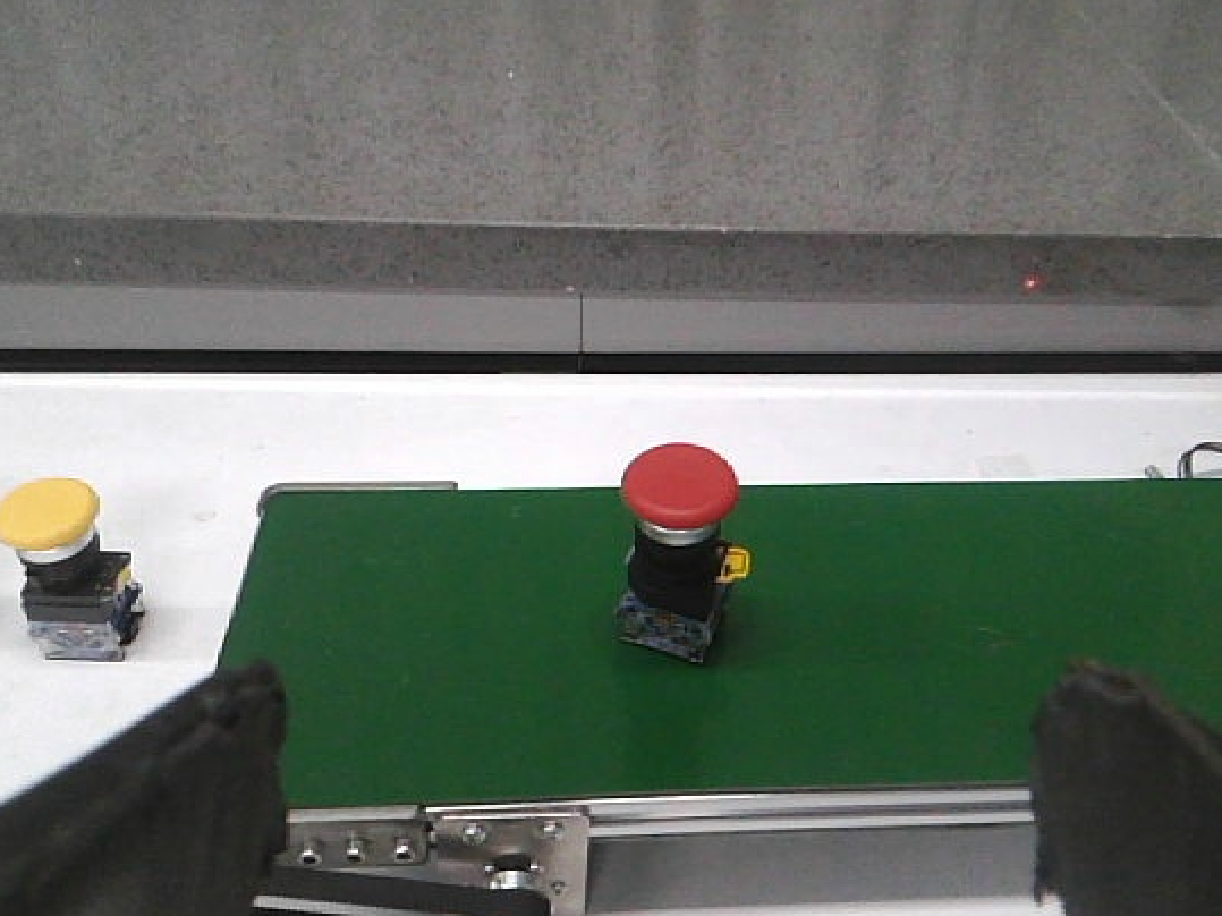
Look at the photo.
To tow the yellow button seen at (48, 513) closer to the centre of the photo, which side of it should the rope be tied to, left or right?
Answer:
Right
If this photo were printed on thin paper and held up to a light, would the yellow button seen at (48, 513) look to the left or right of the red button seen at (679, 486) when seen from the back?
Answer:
Right
